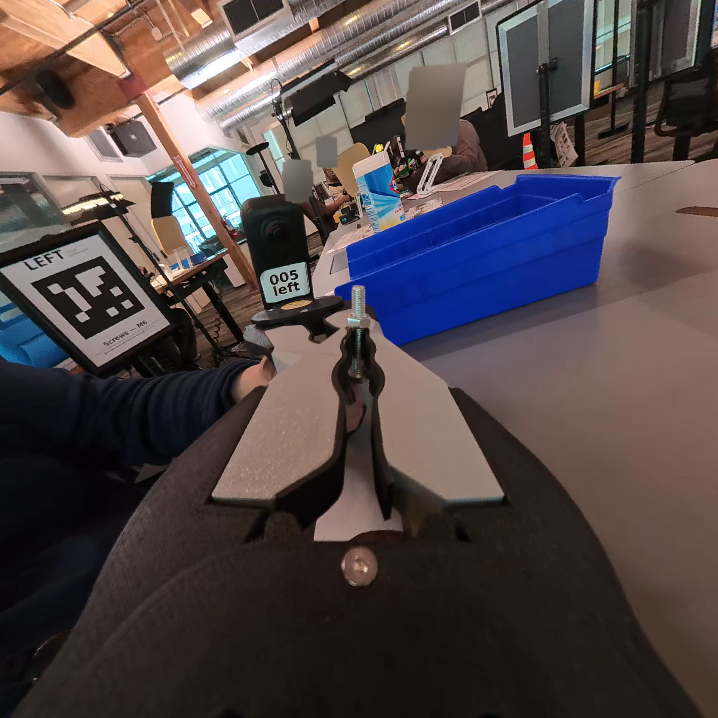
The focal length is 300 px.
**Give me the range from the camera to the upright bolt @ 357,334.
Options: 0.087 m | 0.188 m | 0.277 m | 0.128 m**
0.128 m

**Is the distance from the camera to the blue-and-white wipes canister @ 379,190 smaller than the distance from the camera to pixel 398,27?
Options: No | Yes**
Yes

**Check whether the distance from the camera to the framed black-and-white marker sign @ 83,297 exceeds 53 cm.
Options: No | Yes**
Yes

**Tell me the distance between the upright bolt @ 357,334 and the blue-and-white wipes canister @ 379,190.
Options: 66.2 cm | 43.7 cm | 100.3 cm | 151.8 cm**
66.2 cm

